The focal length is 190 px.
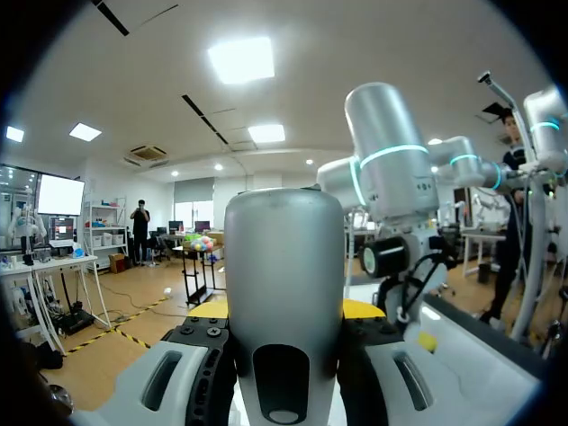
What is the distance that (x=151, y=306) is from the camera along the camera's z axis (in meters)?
1.786

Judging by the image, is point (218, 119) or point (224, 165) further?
point (224, 165)

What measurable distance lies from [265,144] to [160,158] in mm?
2507

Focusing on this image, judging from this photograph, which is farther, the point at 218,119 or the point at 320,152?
the point at 320,152

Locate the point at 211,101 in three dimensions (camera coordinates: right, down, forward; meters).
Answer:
(-0.965, -1.497, 2.095)

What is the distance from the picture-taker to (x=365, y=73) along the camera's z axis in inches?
62.65

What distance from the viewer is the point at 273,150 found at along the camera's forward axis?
3985 mm

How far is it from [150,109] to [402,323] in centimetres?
304.7

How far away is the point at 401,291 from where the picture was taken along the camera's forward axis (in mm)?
178

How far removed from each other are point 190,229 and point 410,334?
18.596 feet

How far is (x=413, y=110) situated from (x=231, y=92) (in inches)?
102.17

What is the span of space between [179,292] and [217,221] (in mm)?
2883

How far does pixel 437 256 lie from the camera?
5.84 inches

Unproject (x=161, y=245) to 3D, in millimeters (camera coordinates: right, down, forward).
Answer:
(-3153, 816, 4125)

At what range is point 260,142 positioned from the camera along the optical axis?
3664mm

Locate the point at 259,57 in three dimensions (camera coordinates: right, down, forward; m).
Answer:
(-0.247, -1.503, 1.378)

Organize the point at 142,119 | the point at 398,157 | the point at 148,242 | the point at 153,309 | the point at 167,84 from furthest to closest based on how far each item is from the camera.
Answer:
the point at 148,242 → the point at 142,119 → the point at 153,309 → the point at 167,84 → the point at 398,157

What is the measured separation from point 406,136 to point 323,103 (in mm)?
2649

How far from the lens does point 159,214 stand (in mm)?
4830

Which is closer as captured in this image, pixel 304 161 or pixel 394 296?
pixel 394 296

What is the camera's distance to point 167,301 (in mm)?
2014

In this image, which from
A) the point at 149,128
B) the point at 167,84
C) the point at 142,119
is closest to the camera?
the point at 167,84

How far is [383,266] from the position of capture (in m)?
0.180
